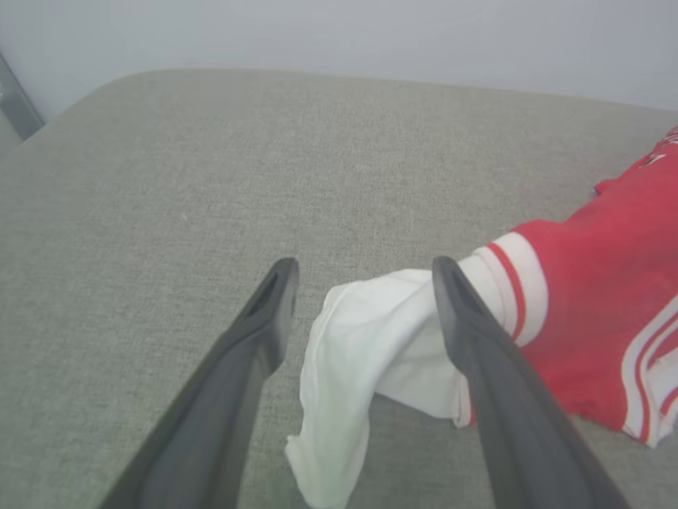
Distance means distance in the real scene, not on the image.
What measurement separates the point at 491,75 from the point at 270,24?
0.340 metres

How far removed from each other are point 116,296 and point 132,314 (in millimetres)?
16

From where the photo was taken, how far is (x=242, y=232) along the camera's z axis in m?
0.220

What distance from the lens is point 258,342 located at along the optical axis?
7.8cm

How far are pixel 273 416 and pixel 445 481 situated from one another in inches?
3.04

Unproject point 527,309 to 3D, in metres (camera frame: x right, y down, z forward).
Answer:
(0.068, 0.020, 0.118)

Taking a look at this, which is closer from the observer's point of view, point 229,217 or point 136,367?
point 136,367

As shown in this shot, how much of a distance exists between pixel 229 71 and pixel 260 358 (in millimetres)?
398

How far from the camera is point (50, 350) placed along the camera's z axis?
18.0 cm

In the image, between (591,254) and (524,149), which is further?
(524,149)

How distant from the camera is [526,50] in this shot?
46.8 cm

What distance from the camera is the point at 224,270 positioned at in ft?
0.667

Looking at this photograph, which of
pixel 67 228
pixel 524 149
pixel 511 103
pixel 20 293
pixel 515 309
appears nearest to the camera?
pixel 515 309

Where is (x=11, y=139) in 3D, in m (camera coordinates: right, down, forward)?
(-0.584, -0.205, 0.651)

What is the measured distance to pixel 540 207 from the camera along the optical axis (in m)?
0.225

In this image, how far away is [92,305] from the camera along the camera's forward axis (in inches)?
7.64

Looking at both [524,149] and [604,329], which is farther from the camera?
[524,149]

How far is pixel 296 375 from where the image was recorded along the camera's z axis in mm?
167

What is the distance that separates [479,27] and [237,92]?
1.176 feet

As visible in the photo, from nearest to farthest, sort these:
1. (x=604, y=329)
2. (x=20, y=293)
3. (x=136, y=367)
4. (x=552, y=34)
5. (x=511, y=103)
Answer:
(x=604, y=329), (x=136, y=367), (x=20, y=293), (x=511, y=103), (x=552, y=34)

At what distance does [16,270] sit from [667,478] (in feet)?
1.153

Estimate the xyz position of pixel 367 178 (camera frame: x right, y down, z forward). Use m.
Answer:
(0.021, -0.055, 0.248)

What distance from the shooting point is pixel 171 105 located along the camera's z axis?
33.1cm
